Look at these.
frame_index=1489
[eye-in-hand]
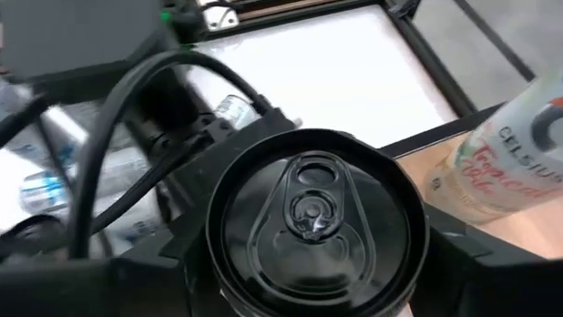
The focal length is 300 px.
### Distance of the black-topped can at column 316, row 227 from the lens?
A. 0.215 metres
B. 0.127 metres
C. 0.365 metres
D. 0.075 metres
D

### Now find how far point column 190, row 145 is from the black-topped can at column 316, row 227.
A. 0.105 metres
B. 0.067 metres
A

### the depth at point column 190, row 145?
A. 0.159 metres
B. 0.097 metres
A

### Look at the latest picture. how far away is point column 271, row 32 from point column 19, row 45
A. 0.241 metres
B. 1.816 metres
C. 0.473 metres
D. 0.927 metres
C

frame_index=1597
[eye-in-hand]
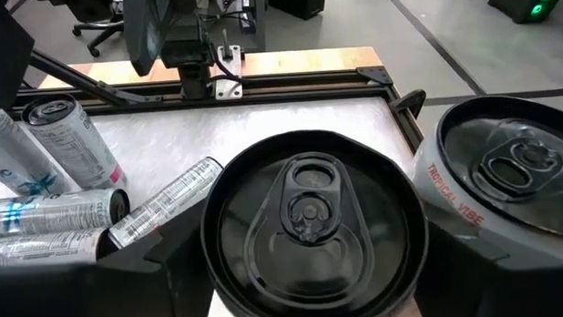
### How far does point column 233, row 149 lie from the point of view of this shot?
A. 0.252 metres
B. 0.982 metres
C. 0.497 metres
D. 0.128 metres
C

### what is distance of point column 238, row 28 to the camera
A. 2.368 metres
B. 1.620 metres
A

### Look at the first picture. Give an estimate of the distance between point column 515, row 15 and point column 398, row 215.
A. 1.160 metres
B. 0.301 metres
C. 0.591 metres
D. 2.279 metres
D

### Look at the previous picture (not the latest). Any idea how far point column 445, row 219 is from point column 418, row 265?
0.016 metres

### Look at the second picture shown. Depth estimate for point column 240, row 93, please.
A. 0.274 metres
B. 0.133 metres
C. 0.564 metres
C

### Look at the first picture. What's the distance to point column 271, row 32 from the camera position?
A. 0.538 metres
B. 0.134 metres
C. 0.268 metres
A

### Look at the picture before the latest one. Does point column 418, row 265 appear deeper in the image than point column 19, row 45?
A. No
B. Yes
A

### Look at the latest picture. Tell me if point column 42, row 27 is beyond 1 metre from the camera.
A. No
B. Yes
B

